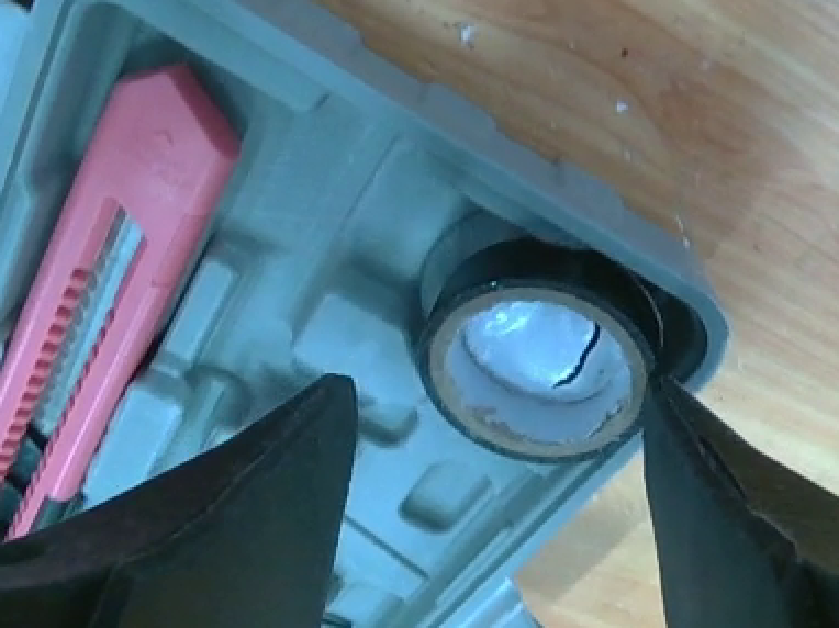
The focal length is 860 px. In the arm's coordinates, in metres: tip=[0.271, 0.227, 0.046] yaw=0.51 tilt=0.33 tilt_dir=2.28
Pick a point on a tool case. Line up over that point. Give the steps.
Tool case: at (376, 216)
Where the gripper would land: (499, 387)
Offset right in the image ≈ -0.024 m
Offset up in the image ≈ 0.024 m
Image right, in the arm's axes = (cos(yaw), sin(yaw)) = (cos(0.51), sin(0.51)) = (0.873, 0.488)
Image up, in the arm's axes = (-sin(yaw), cos(yaw)) = (-0.488, 0.873)
Move = offset right · image right + offset up · image up = -0.024 · (0.873, 0.488) + 0.024 · (-0.488, 0.873) = (-0.033, 0.009) m
Goal = tip + move = (0.271, 0.227) + (-0.033, 0.009) = (0.238, 0.236) m
Length of the move = √((-0.033)² + 0.009²) = 0.034 m
Already lined up (within 0.02 m)? 0.034 ≥ 0.02, so no
